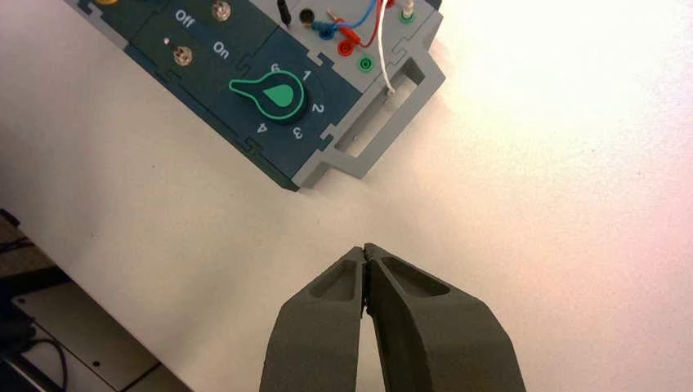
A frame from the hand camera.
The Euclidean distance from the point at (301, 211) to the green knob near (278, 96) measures 146 millimeters.
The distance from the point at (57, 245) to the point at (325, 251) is 324 millimeters.
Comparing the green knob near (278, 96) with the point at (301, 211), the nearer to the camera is the green knob near (278, 96).
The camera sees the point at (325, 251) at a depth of 395 millimeters.
